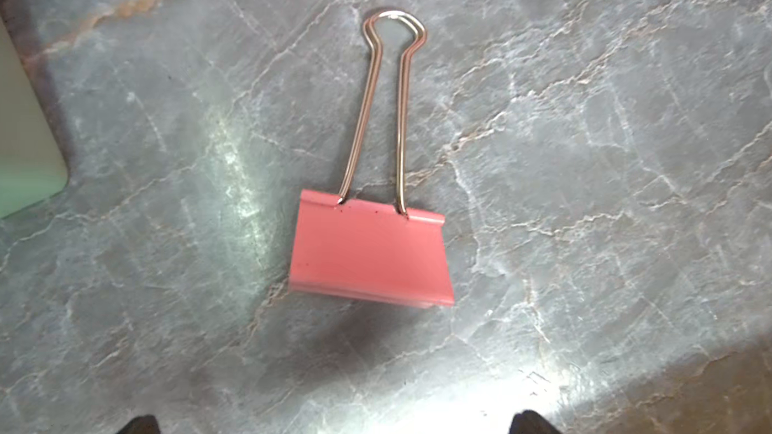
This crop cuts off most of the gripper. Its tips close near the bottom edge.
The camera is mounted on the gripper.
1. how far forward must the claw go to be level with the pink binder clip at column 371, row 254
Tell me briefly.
Something like 4.0 cm.
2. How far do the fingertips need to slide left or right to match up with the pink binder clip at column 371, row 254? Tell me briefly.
I'd say 1.2 cm to the right.
